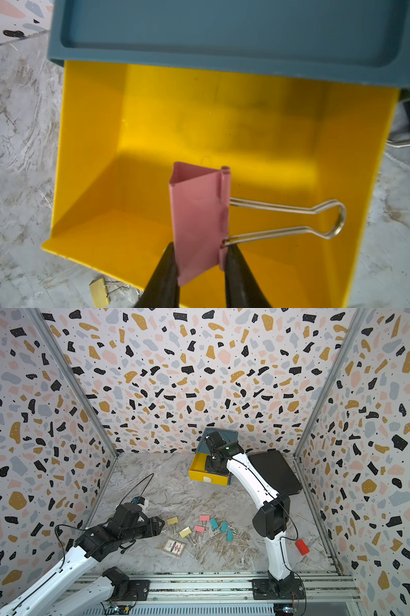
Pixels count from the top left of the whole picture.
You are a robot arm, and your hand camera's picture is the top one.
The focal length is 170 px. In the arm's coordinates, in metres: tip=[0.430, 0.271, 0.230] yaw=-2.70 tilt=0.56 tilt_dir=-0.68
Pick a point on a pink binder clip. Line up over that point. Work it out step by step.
Pink binder clip: pixel (198, 213)
Where the gripper would land: (204, 251)
Gap right in the image ≈ 0.003 m
Gap up in the image ≈ 0.024 m
Image right, in the arm's axes = (cos(yaw), sin(yaw)) = (cos(-2.70), sin(-2.70)) = (-0.904, -0.427)
Image up, in the arm's axes = (-sin(yaw), cos(yaw)) = (0.427, -0.904)
Move = gap right · image right + gap up · image up = 0.003 · (-0.904, -0.427) + 0.024 · (0.427, -0.904) = (0.008, -0.023) m
Target = tip + move = (0.430, 0.271) + (0.008, -0.023) = (0.438, 0.248) m
Distance to move = √(0.008² + (-0.023)²) = 0.024 m
Lined up before moving (within 0.02 m)? 0.024 ≥ 0.02, so no
